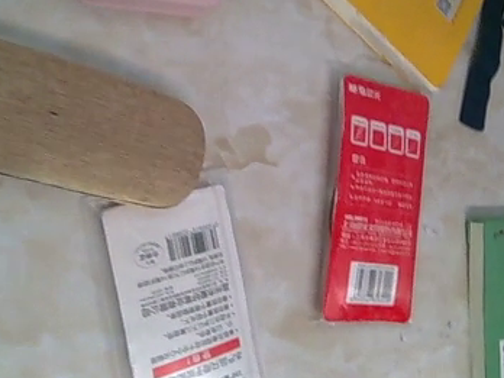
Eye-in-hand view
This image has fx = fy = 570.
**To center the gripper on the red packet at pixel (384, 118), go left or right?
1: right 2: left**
1: right

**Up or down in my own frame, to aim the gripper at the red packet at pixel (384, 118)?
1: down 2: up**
1: down

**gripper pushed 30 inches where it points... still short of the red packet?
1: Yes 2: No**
2: No

